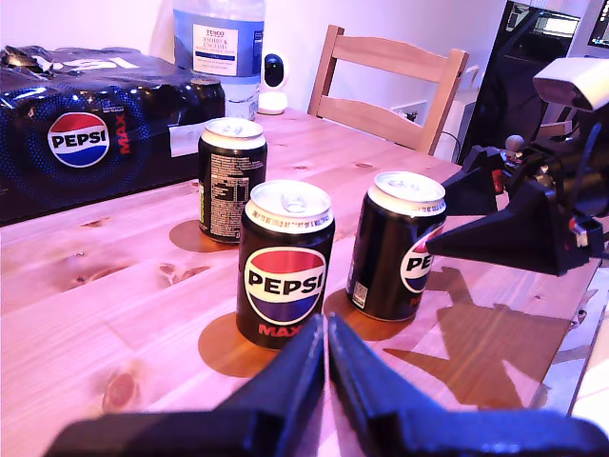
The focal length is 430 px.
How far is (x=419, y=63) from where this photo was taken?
904 millimetres

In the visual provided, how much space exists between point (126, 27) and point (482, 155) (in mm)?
624

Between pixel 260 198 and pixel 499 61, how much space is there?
2.389 meters

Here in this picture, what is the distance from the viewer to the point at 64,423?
25.2cm

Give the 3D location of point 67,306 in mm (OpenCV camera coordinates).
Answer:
(-189, 56, 335)

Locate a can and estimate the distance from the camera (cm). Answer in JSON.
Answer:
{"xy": [284, 263], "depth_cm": 27.6}

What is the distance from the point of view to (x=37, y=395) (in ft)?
0.867

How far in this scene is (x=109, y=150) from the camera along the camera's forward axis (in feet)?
1.537

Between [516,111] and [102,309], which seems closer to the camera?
[102,309]

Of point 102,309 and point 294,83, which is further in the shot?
point 294,83

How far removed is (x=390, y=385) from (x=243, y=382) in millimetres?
226

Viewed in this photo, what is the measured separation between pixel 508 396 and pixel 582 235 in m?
0.130

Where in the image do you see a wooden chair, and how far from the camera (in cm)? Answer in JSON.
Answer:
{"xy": [390, 81], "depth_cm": 143.5}

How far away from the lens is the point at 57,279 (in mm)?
361

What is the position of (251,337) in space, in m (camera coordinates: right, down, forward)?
(-0.044, 0.076, 0.316)

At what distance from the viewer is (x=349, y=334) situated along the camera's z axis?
4.55 inches

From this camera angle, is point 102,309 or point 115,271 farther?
point 115,271

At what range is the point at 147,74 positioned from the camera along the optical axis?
0.529m

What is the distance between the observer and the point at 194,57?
0.715 meters
